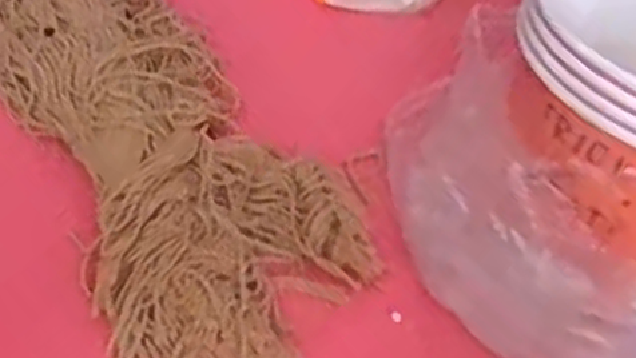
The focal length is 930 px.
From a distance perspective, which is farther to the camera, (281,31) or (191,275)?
(281,31)

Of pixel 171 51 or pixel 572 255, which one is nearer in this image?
pixel 572 255

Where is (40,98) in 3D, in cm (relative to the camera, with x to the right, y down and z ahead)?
(-16.0, -4.7, 52.6)

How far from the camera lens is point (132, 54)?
0.543m

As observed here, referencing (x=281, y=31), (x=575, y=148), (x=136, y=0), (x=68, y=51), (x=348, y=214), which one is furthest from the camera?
(x=281, y=31)

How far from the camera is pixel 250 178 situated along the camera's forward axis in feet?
1.610

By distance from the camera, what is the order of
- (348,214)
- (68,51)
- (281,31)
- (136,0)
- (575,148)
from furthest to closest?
(281,31) > (136,0) > (68,51) > (348,214) > (575,148)

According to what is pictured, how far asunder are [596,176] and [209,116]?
0.210m

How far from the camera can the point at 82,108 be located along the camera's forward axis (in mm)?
507

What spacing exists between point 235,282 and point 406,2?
1.111ft

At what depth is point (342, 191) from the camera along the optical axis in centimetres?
48.9

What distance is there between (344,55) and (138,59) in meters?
0.389

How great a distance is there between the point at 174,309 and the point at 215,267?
0.108ft

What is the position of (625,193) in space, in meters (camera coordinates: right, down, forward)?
(0.131, 0.006, 0.411)

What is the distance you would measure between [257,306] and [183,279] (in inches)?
1.50

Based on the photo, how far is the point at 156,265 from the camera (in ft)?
1.414

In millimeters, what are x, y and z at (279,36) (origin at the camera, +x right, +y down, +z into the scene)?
(-36, -134, 870)

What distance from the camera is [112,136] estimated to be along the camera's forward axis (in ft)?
1.617

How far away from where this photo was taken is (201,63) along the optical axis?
1.855ft

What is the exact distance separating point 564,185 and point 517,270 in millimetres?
45

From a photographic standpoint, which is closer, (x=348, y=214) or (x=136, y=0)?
(x=348, y=214)

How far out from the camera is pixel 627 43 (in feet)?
1.665

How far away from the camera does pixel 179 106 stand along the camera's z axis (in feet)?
1.663
